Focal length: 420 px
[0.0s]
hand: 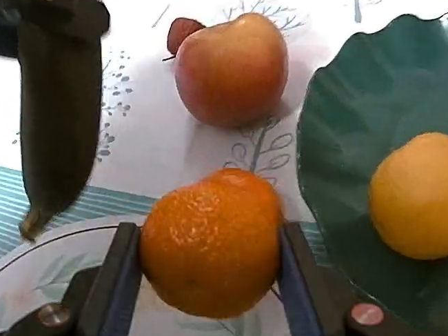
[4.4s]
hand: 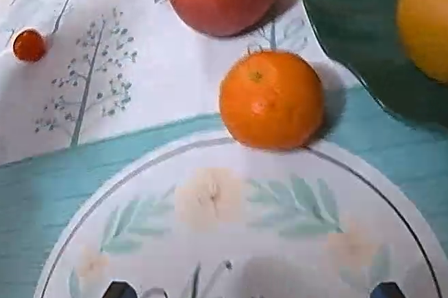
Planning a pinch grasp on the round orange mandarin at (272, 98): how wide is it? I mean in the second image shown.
The span of the round orange mandarin at (272, 98) from edge to edge is 0.045 metres.
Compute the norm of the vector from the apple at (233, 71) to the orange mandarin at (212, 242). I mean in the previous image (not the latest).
Measured point to point, the apple at (233, 71) and the orange mandarin at (212, 242) are 0.127 metres apart.
